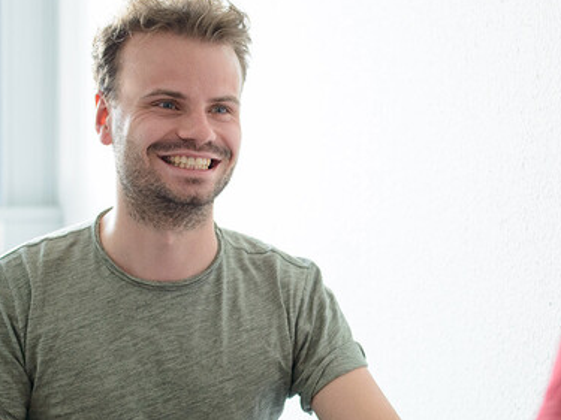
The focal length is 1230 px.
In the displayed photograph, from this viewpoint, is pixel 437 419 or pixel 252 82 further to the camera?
pixel 252 82

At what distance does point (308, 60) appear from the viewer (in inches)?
95.9

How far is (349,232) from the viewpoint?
2.27m

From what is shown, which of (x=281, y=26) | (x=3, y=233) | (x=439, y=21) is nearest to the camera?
(x=439, y=21)

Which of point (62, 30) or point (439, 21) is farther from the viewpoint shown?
point (62, 30)

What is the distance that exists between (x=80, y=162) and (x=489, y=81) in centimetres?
201

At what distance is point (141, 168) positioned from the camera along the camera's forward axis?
1776 mm

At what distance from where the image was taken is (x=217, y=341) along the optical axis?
168cm

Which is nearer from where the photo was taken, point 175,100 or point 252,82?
point 175,100

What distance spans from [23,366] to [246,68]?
0.58 m

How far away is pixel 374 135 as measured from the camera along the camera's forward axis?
215 cm

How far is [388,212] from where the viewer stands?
211 cm

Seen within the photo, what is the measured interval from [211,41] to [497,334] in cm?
59

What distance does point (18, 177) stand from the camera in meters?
3.85

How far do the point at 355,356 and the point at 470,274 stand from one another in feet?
0.83

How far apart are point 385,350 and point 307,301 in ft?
1.44

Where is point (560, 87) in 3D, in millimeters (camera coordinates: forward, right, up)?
(1629, 373, 164)

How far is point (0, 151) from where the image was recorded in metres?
3.83

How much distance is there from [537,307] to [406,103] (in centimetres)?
51

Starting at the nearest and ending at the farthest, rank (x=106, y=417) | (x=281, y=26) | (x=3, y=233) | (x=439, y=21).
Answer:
(x=106, y=417) → (x=439, y=21) → (x=281, y=26) → (x=3, y=233)

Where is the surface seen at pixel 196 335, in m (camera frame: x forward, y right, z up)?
(1.68, -0.11, -0.17)

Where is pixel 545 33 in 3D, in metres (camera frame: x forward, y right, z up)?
(1.66, 0.36, 0.24)

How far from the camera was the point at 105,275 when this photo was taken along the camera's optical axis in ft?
5.62
